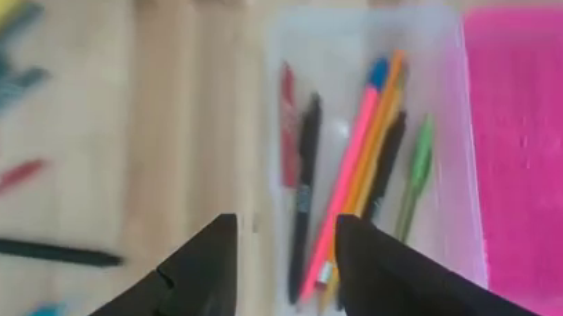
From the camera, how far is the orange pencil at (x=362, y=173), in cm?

Approximately 31.3cm.

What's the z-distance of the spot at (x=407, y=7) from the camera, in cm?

Approximately 34.5cm.

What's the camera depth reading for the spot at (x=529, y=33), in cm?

Approximately 35.1cm.

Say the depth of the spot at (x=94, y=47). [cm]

Approximately 30.5cm.

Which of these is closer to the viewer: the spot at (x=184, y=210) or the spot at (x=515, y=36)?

The spot at (x=184, y=210).

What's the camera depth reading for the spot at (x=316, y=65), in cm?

Approximately 32.7cm.

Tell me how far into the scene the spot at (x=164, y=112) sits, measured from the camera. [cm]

Approximately 30.9cm.

